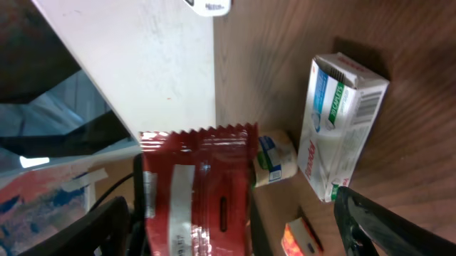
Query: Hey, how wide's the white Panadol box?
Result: Approximately 51 millimeters.
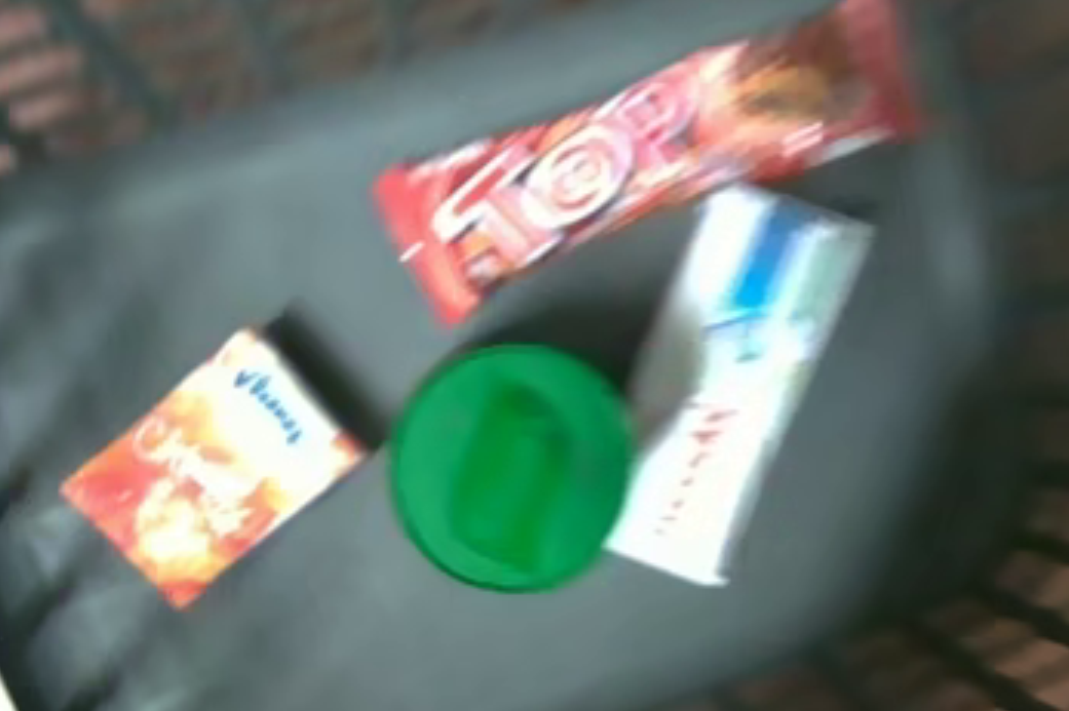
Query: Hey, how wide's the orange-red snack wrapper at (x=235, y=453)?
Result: Approximately 49 millimeters.
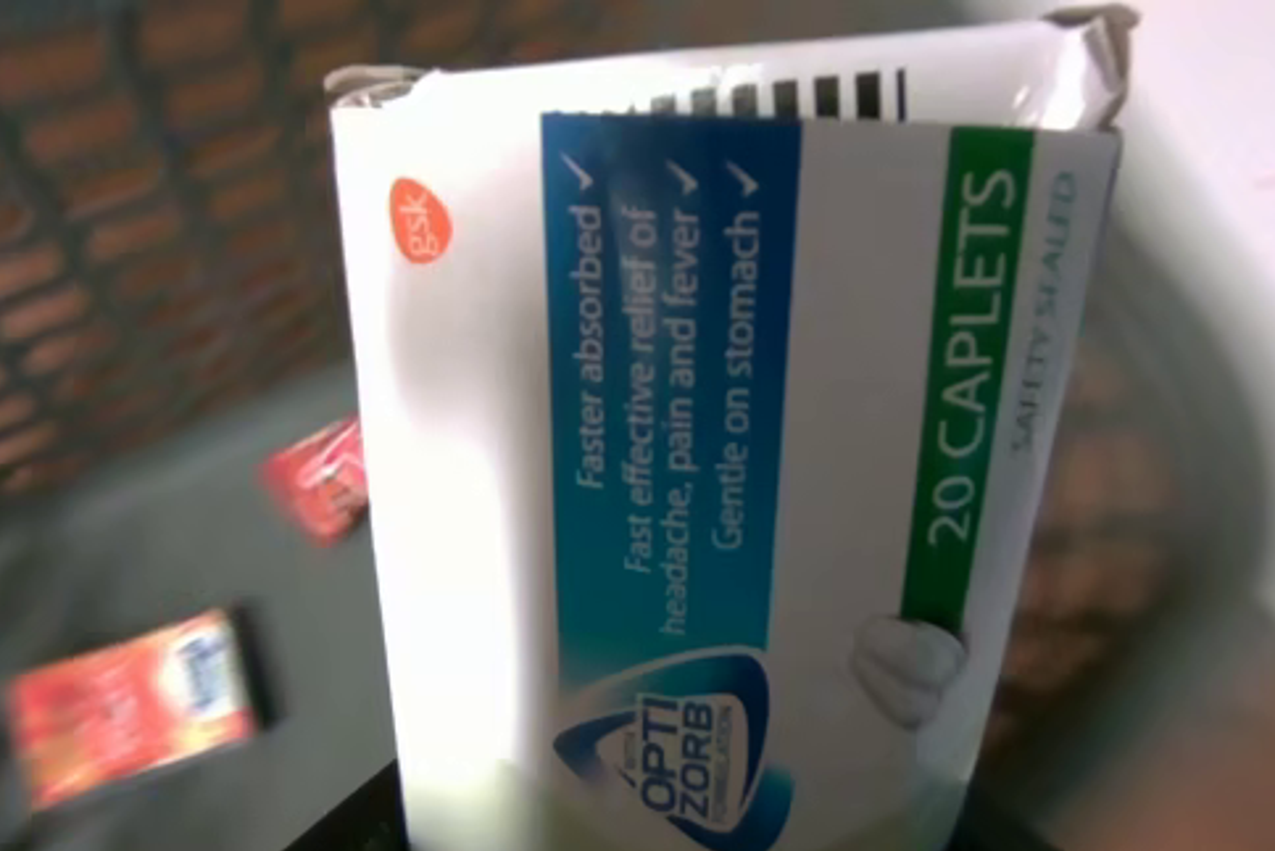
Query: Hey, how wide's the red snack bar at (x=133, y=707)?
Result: Approximately 46 millimeters.
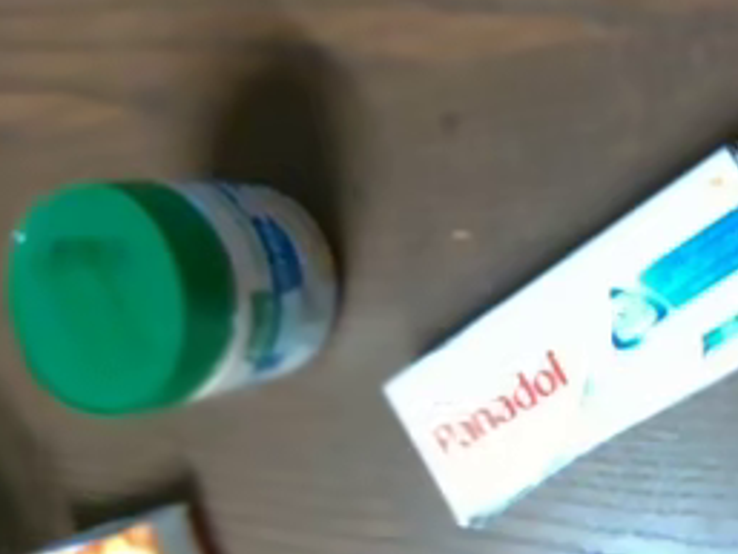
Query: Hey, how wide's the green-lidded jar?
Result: Approximately 61 millimeters.
